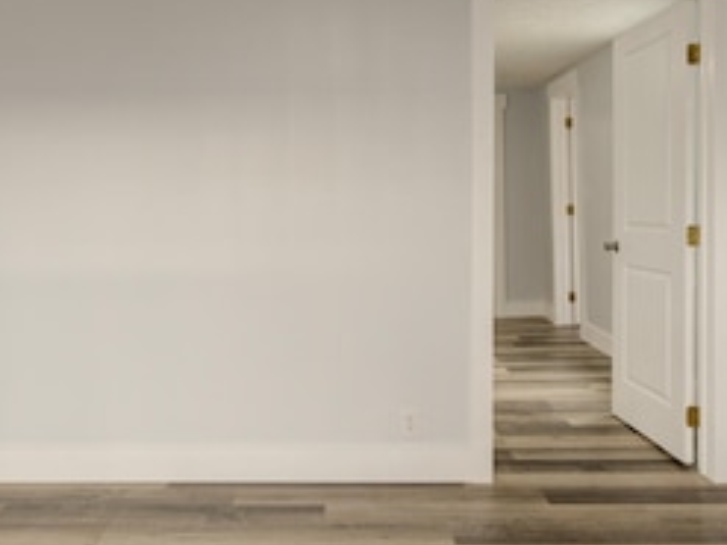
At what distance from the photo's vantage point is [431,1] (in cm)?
339

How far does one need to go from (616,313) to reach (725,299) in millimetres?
1123

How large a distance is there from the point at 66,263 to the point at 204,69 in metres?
1.00

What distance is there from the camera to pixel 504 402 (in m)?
5.19

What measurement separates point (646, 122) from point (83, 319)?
111 inches

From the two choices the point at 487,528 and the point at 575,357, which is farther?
the point at 575,357

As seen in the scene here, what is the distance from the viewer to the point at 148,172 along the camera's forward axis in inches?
136

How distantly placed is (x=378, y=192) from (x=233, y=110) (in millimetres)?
697

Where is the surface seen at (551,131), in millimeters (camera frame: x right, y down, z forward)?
(1878, -1439, 8302)

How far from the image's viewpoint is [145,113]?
342 cm

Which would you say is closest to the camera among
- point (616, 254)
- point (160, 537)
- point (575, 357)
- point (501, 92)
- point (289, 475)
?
point (160, 537)

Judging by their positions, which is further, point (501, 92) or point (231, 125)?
point (501, 92)

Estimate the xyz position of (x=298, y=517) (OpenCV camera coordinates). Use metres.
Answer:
(-0.25, 0.91, 3.20)

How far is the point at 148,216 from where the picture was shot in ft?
11.4

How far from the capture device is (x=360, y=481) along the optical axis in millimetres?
3564

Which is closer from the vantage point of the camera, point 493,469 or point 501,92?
point 493,469

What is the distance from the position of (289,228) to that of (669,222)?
1744 mm

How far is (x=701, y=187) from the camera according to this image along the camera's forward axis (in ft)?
11.7

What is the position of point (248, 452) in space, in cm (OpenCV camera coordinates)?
(-49, 74, 355)

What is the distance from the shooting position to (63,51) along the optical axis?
3.39 metres

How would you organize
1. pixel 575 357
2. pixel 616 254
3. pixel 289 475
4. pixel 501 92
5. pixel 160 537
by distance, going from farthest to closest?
1. pixel 501 92
2. pixel 575 357
3. pixel 616 254
4. pixel 289 475
5. pixel 160 537

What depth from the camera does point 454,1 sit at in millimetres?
3394

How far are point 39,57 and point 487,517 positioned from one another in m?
2.58
